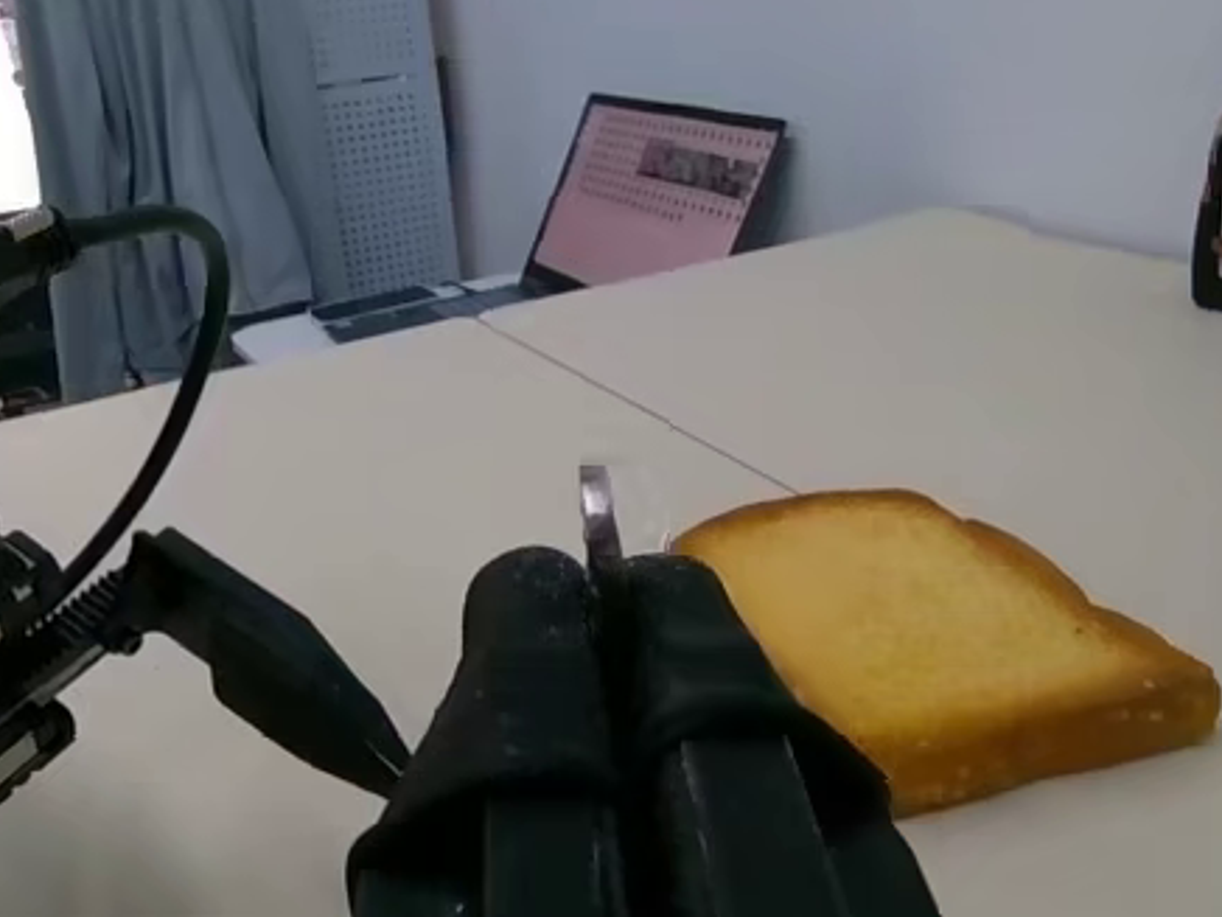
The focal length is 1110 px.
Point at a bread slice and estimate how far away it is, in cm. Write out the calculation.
Location: (912, 621)
Edges: (721, 516), (1096, 768)
Span in pixels = √((1096 − 721)² + (768 − 516)²) = 452 px
Actual span ≈ 13.4 cm
Distance from the camera = focal length × actual span ÷ span in pixels = 1110 × 13.4 ÷ 452 = 32.9 cm
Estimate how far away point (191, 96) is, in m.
1.245
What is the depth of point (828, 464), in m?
0.451
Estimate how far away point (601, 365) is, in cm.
57.5
